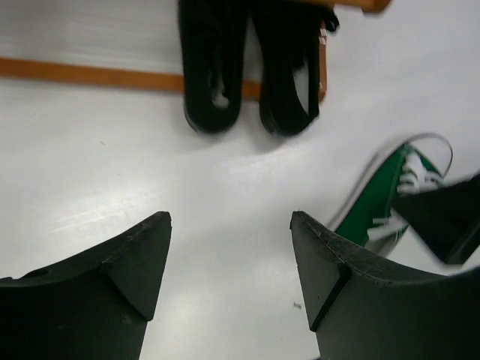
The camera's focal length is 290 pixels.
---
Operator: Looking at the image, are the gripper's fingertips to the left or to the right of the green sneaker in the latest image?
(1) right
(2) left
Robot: 2
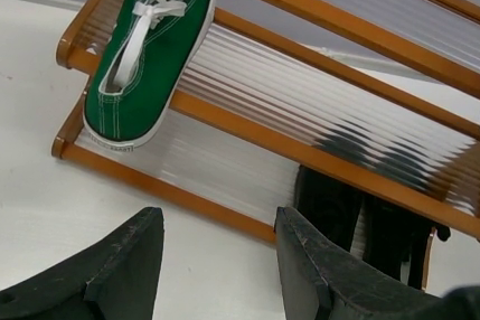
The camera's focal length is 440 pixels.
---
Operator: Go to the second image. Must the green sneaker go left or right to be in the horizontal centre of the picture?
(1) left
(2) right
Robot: 2
